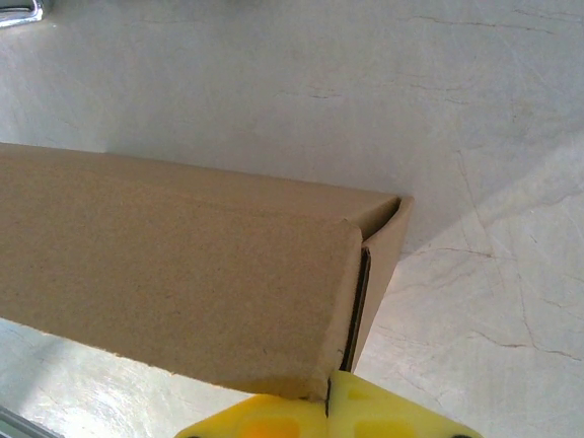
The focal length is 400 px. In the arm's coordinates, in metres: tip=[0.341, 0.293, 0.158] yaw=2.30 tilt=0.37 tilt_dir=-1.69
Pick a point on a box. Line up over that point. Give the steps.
Box: at (230, 279)
Going straight down, the gripper lands at: (386, 259)
Gap right in the image ~ -0.023 m
Gap up in the image ~ 0.027 m, ignoring height (the point only appears below the landing spot because of the viewpoint)
Image right, in the arm's axes = (cos(yaw), sin(yaw)) = (cos(2.30), sin(2.30)) = (-0.666, 0.746)
Image up, in the arm's axes = (-sin(yaw), cos(yaw)) = (-0.746, -0.666)
Move = gap right * image right + gap up * image up = -0.023 * (-0.666, 0.746) + 0.027 * (-0.746, -0.666) = (-0.005, -0.035) m
Goal = tip + move = (0.341, 0.293) + (-0.005, -0.035) = (0.336, 0.258) m
Length of the move = sqrt((-0.005)**2 + (-0.035)**2) = 0.035 m
Lined up before moving (within 0.02 m)? 0.035 >= 0.02, so no
